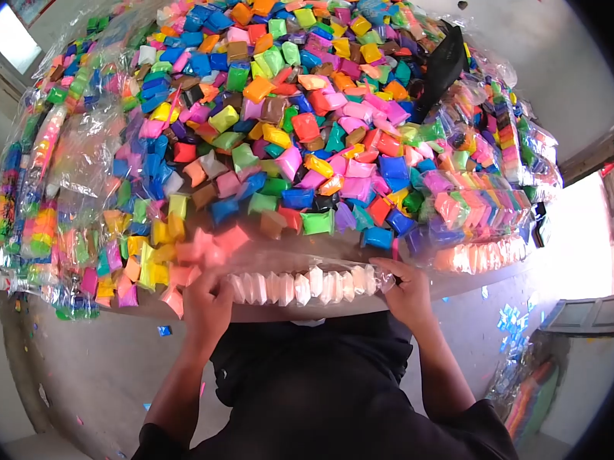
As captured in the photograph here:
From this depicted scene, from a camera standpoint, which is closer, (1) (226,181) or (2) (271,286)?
(2) (271,286)

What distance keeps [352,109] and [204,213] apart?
0.369 meters

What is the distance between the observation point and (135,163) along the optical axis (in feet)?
1.327

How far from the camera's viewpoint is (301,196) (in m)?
0.433

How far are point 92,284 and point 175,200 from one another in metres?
0.296

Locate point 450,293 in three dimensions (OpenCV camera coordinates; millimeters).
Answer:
(775, 338, 1065)

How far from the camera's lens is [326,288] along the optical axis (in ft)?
1.276

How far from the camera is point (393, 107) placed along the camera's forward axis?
453 mm

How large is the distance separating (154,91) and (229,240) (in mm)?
360

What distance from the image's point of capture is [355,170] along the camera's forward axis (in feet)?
1.485

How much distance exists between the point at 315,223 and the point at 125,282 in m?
0.429

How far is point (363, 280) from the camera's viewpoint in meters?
0.393

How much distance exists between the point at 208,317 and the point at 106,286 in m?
0.315

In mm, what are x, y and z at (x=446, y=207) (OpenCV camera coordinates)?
(241, -38, 353)

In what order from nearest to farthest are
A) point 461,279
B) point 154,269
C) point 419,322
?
point 419,322, point 154,269, point 461,279

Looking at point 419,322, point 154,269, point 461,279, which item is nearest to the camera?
point 419,322

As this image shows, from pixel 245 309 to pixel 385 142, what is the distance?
428 millimetres

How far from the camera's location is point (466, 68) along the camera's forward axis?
1.531 feet

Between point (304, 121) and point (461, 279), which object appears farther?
point (461, 279)

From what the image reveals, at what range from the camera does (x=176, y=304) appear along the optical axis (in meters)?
0.398

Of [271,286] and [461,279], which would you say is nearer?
[271,286]

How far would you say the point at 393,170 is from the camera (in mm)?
443

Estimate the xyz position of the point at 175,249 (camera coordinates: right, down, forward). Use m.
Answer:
(-0.257, 0.040, 0.413)
